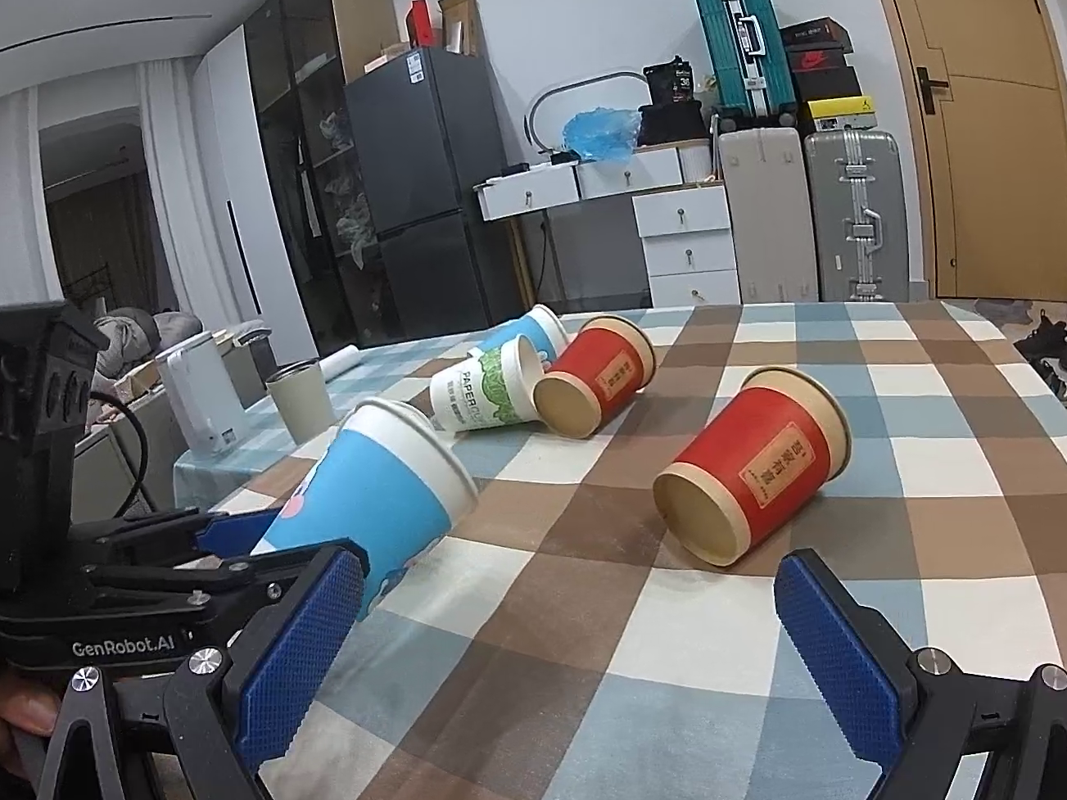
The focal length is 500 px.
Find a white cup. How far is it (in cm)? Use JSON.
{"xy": [484, 390], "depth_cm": 38.6}
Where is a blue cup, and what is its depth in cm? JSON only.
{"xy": [388, 490], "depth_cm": 18.4}
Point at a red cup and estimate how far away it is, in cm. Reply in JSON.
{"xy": [779, 442], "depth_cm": 21.1}
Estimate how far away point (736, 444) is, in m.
0.216
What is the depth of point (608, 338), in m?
0.381
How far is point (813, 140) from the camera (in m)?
1.380
